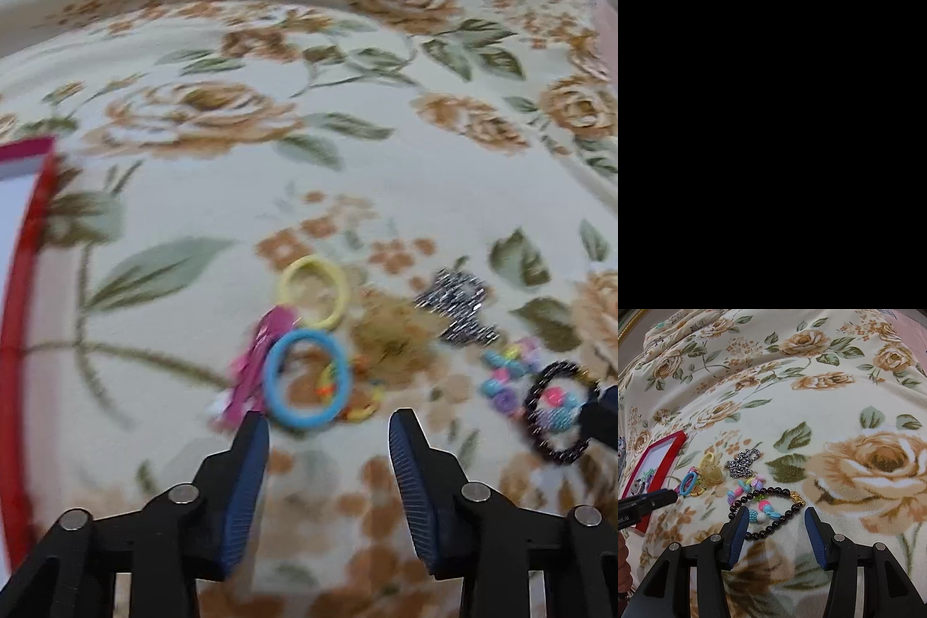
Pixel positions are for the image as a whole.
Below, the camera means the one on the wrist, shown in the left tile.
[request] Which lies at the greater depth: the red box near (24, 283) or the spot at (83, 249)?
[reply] the spot at (83, 249)
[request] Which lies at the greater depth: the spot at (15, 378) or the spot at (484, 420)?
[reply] the spot at (484, 420)
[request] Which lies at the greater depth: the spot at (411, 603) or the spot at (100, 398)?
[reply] the spot at (100, 398)
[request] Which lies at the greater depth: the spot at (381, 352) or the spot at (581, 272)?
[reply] the spot at (581, 272)
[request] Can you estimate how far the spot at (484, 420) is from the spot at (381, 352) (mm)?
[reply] 60mm
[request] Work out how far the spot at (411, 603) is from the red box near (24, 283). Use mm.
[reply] 221mm
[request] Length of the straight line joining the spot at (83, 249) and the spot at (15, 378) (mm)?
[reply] 79mm
